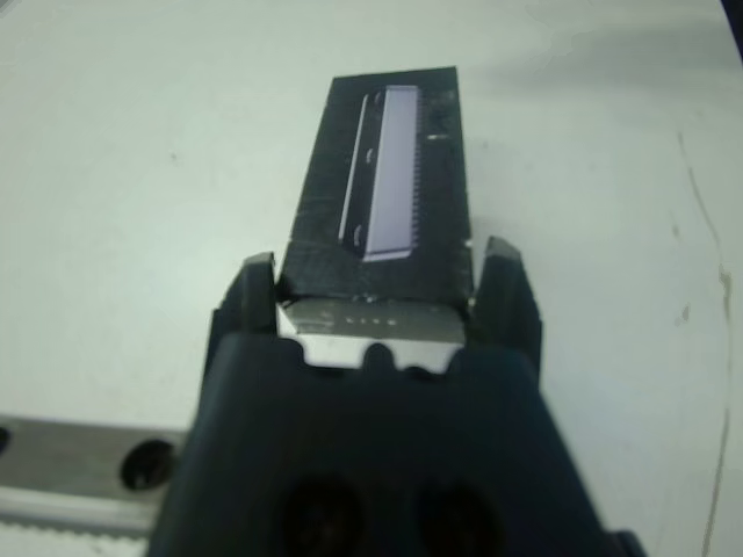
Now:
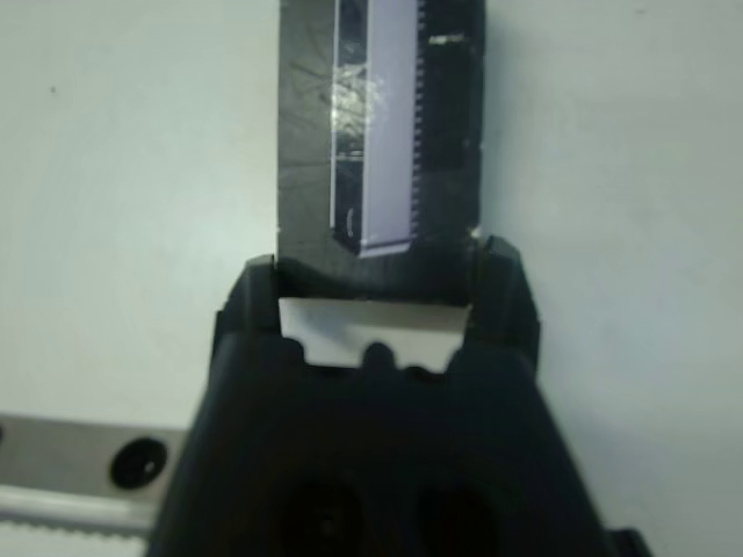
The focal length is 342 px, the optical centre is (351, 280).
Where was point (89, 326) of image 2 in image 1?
[177, 303]
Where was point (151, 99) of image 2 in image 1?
[242, 174]
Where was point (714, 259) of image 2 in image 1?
[554, 303]
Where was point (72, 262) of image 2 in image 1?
[172, 263]
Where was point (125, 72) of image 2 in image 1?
[227, 156]
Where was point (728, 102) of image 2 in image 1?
[575, 221]
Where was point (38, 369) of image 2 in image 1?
[133, 327]
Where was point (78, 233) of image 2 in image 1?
[179, 246]
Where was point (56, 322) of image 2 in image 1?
[153, 298]
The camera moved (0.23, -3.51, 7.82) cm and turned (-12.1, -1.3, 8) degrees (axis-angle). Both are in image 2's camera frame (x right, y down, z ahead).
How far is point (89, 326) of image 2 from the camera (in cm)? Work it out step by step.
Same point in image 1: (177, 303)
Lens distortion: small
Corrected for the turn = (177, 303) rotated by (12.1, 1.3, -8) degrees = (186, 254)
Disparity in x = 186 - 89 = 97 px
Pixels from centre = 186 - 351 = -165 px
Depth = (focal length · move right - pixels from centre · move ahead) / disparity = (342 · 0.23 - (-165) · 7.82) / 97 = (78.66 - (-1290.3)) / 97 = 1368.96 / 97 = 14.1 cm
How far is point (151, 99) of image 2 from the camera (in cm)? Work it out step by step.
Same point in image 1: (242, 174)
Lens distortion: small
Corrected for the turn = (242, 174) rotated by (12.1, 1.3, -8) degrees = (221, 107)
Disparity in x = 221 - 151 = 70 px
Pixels from centre = 221 - 351 = -130 px
Depth = (focal length · move right - pixels from centre · move ahead) / disparity = (342 · 0.23 - (-130) · 7.82) / 70 = (78.66 - (-1016.6)) / 70 = 1095.26 / 70 = 15.6 cm
